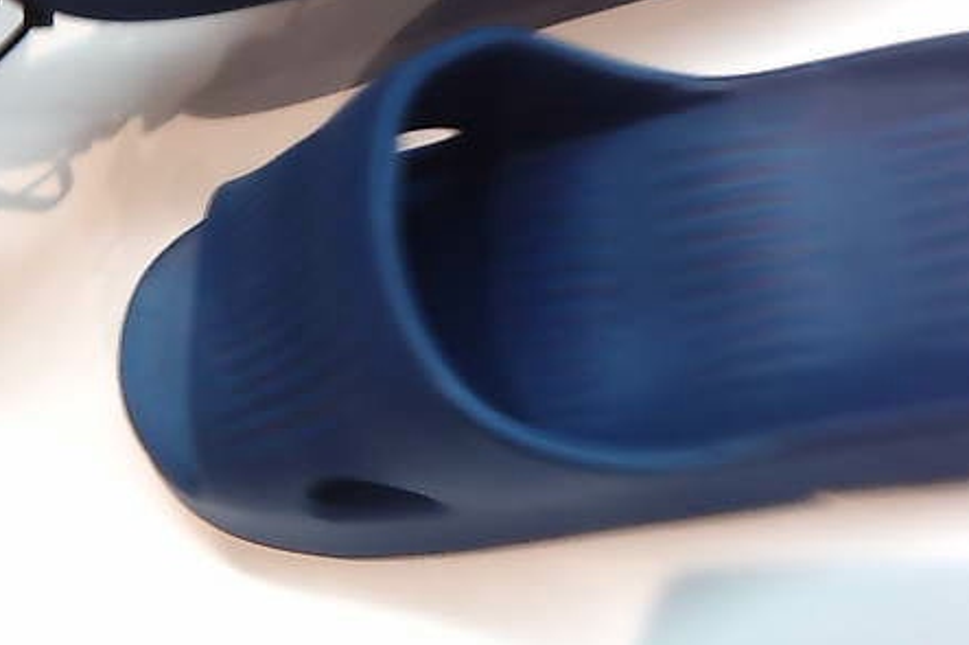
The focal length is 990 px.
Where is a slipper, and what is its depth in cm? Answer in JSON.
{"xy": [650, 294], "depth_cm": 22.6}
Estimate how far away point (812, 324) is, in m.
0.204
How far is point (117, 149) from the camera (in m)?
0.416
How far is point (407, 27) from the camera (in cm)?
34.7
